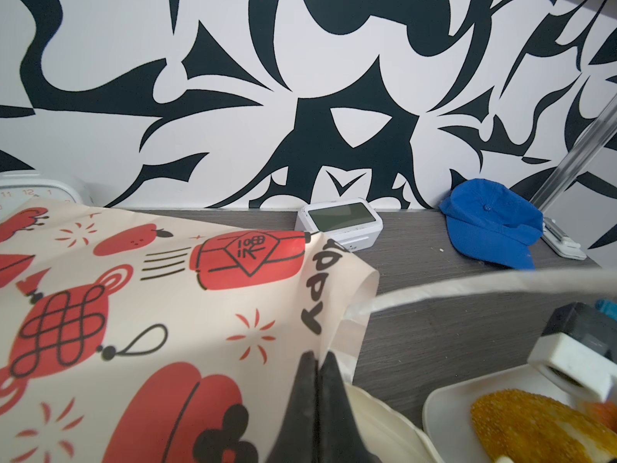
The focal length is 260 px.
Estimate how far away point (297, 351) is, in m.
0.101
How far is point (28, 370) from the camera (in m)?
0.111
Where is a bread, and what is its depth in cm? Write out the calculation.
Pixel: (528, 428)
Edge pixels: (473, 426), (604, 426)
Size in the image = 604 − 473 = 131 px
Real size ≈ 10.9 cm
Depth = focal length × real size ÷ size in the image = 260 × 10.9 ÷ 131 = 21.6 cm
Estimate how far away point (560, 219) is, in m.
0.687
